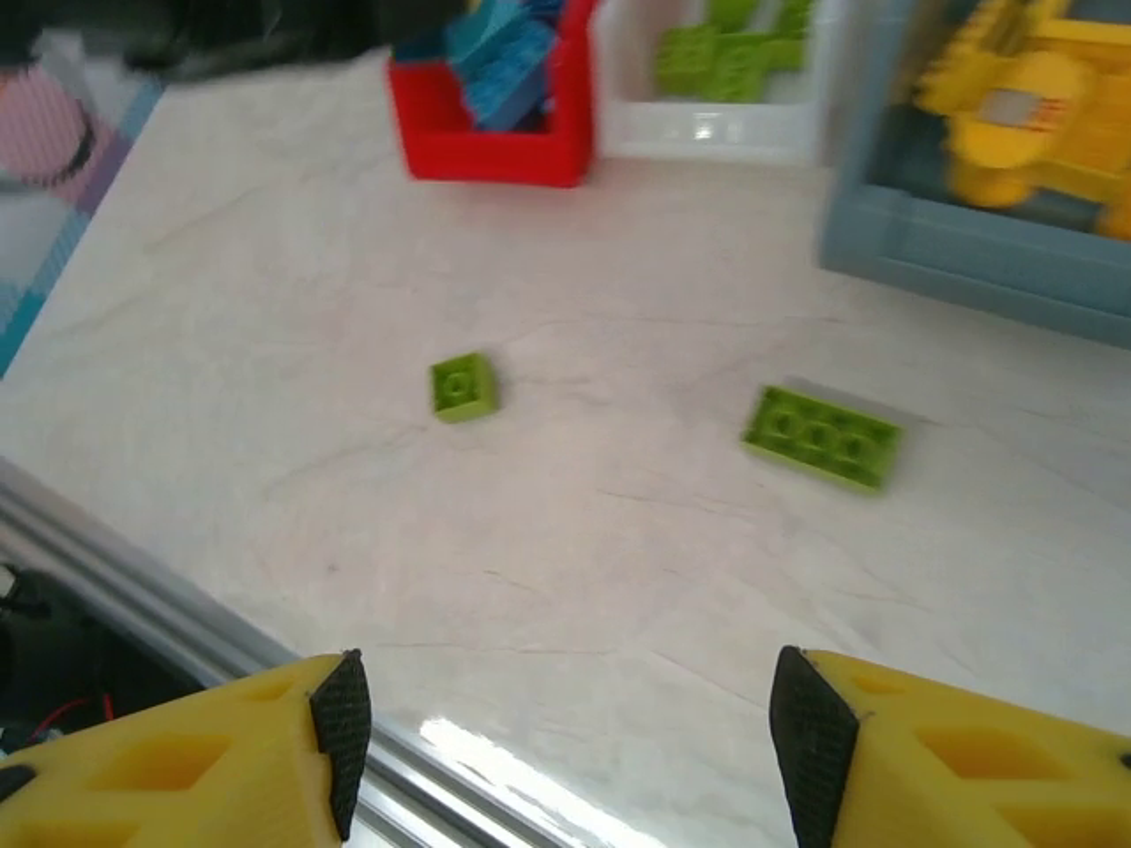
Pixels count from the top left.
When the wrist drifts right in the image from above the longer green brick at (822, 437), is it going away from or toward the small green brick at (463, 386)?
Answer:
away from
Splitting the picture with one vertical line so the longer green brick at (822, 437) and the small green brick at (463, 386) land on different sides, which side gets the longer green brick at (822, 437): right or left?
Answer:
right
